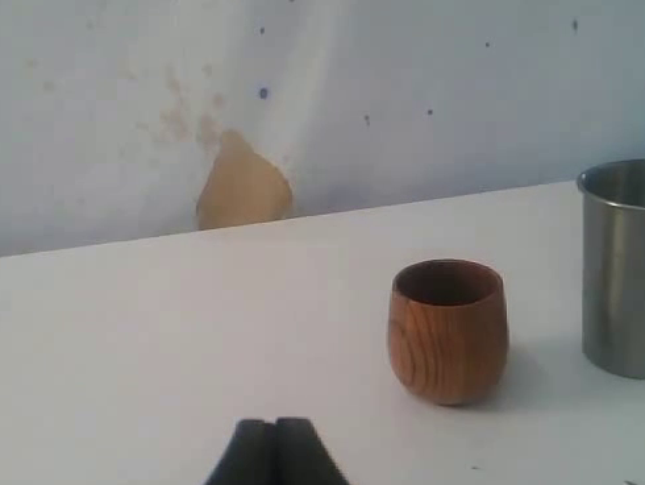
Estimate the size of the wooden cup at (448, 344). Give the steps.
Physical size ≈ 9.4 cm
Endpoints: (448, 260), (448, 405)
Size in the image = 405 - 260 = 145 px
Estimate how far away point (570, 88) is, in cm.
72.9
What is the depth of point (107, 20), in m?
0.669
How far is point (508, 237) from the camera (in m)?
0.639
